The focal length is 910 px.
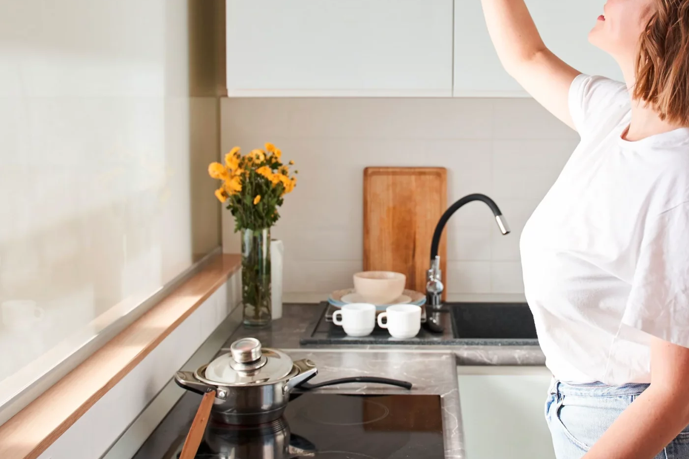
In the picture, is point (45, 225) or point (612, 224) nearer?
point (612, 224)

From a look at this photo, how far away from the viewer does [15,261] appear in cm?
134

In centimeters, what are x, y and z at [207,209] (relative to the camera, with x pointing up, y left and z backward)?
(6, 39, -264)

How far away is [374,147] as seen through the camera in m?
2.72

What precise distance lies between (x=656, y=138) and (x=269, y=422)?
948 millimetres

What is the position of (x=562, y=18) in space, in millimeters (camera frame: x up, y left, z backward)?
(538, -556, -2274)

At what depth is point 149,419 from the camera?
5.67 feet

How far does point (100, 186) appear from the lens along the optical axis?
5.63ft

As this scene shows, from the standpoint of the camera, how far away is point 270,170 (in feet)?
7.84

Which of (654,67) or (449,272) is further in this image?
(449,272)

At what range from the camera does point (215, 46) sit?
8.82 feet

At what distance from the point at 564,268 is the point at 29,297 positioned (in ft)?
2.58

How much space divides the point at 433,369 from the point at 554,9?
959 millimetres

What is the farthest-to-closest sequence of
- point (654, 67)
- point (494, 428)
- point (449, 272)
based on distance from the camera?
point (449, 272), point (494, 428), point (654, 67)

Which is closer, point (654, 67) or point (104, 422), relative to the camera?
point (654, 67)

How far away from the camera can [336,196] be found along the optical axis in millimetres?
2747

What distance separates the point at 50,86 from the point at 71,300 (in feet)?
1.18

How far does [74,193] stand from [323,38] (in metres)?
0.96

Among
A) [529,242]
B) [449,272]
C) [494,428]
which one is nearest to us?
[529,242]

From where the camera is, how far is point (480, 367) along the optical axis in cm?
225

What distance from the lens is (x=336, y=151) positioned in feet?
8.97

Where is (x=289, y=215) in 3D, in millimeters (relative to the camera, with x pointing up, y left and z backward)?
(44, 165, -2777)

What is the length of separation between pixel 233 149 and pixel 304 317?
0.54m
